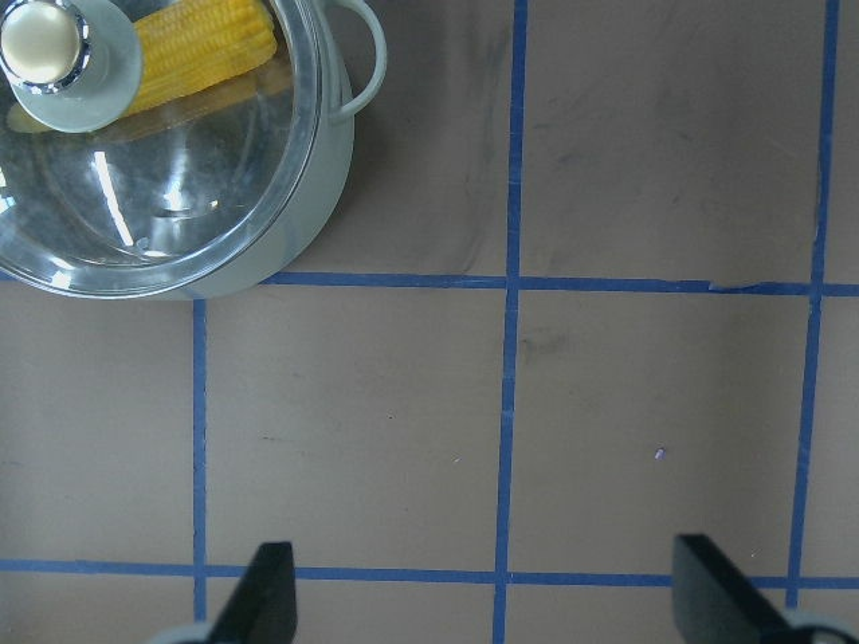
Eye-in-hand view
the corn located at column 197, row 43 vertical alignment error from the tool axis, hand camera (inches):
8 up
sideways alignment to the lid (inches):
9 to the left
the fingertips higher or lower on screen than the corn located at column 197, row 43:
lower
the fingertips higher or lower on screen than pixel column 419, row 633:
higher
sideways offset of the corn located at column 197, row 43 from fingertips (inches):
6 to the left
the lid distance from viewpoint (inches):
16
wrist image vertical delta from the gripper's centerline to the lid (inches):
4 up
